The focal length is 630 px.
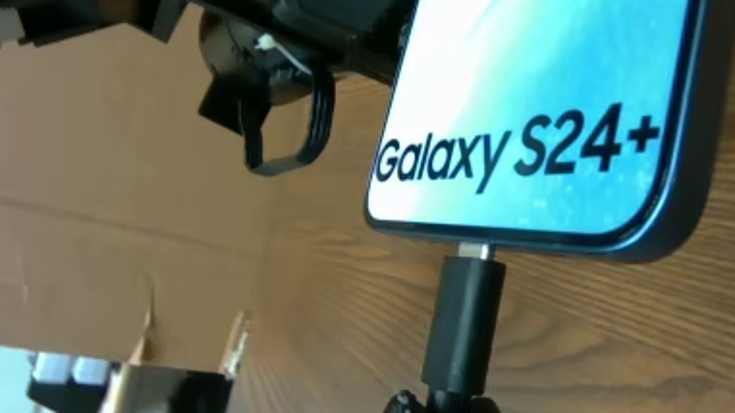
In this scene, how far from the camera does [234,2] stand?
6.71 inches

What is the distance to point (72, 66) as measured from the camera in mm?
673

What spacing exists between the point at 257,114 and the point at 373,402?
22.9cm

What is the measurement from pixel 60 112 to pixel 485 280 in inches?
26.69

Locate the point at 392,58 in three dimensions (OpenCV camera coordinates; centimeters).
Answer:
(0.7, -4.0, 17.2)

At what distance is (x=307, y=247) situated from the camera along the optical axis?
63.1 cm

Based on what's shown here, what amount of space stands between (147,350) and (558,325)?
1.886 ft

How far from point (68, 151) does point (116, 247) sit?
0.110 m

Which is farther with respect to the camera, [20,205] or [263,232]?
[263,232]

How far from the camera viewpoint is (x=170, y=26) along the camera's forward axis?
26.4 centimetres

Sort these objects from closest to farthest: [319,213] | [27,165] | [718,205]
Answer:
1. [718,205]
2. [319,213]
3. [27,165]

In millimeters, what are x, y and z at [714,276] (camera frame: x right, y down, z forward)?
(118, 24, 198)

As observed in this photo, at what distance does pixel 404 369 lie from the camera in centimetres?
39.2

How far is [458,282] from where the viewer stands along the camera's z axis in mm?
88

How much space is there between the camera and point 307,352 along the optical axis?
564 mm

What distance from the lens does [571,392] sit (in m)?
0.250

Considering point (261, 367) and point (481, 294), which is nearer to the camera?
point (481, 294)

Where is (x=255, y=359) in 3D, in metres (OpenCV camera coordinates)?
(-0.121, 0.170, 0.722)

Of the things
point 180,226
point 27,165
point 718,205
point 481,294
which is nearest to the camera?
point 481,294

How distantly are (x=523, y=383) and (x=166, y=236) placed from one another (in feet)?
1.735

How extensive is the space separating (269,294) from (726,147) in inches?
23.29

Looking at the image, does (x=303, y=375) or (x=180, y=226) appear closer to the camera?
(x=303, y=375)

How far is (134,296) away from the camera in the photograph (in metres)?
0.719
